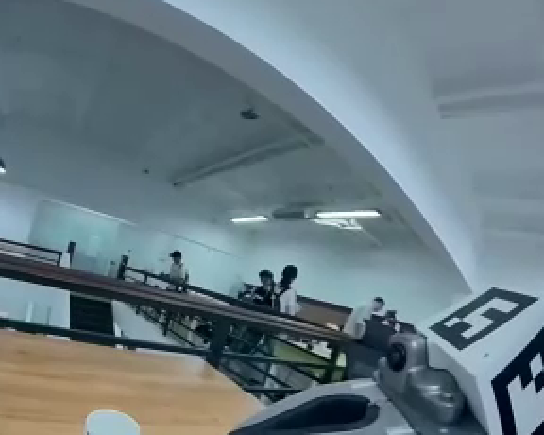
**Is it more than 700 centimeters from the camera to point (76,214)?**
no

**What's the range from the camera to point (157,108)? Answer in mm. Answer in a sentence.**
In this image, the depth of point (157,108) is roughly 4402 millimeters.

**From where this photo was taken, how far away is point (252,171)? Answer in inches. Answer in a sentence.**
Point (252,171) lies at roughly 229.4 inches from the camera.

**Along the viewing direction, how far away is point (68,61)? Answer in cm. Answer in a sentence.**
Point (68,61) appears at a camera distance of 323.6 centimeters.

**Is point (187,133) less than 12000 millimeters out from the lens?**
yes

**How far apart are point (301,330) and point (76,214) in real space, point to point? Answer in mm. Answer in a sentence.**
Measured point to point, point (301,330) and point (76,214) are 5650 millimeters apart.

